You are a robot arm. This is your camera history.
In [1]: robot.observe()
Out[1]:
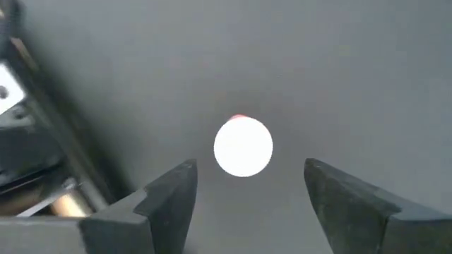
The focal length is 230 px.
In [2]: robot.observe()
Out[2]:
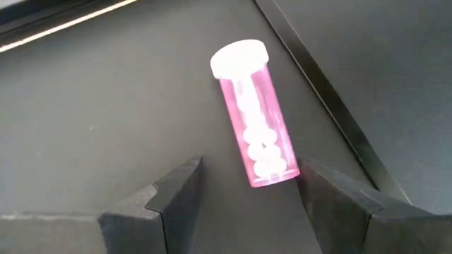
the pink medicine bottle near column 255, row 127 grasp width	23mm
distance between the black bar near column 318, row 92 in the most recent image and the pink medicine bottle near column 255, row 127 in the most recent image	48mm
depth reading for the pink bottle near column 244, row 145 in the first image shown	103mm
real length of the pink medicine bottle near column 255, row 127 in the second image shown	66mm
